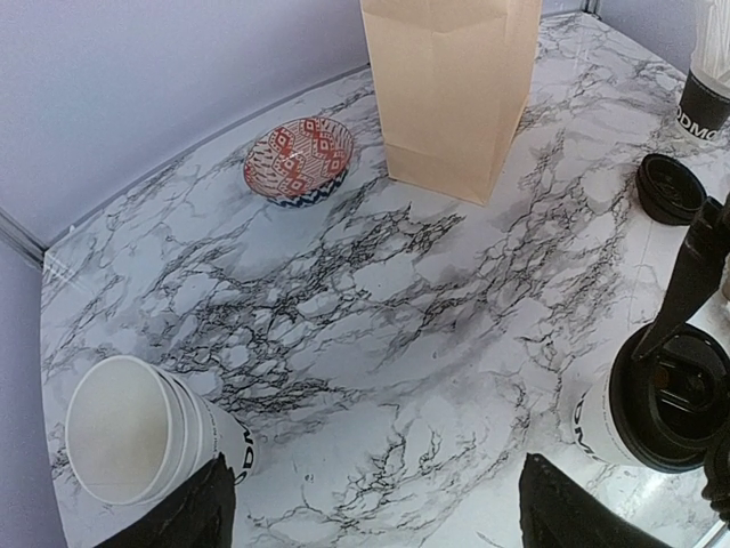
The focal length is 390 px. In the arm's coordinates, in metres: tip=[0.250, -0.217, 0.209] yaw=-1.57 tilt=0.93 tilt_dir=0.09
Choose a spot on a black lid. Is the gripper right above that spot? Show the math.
Black lid: pixel (673, 194)
Spot straight below the gripper: (410, 476)
Offset right in the image ≈ 0.311 m
Offset up in the image ≈ 0.238 m
Image right, in the arm's axes = (cos(yaw), sin(yaw)) = (cos(-1.57), sin(-1.57)) = (0.001, -1.000)
Image up, in the arm's axes = (-sin(yaw), cos(yaw)) = (1.000, 0.001)
Move = offset right · image right + offset up · image up = 0.311 · (0.001, -1.000) + 0.238 · (1.000, 0.001) = (0.238, -0.311) m
New position = tip + move = (0.250, -0.217) + (0.238, -0.311) = (0.488, -0.528) m
Distance to move = √(0.238² + (-0.311)²) = 0.392 m
Lined up (within 0.02 m)? 0.392 ≥ 0.02, so no
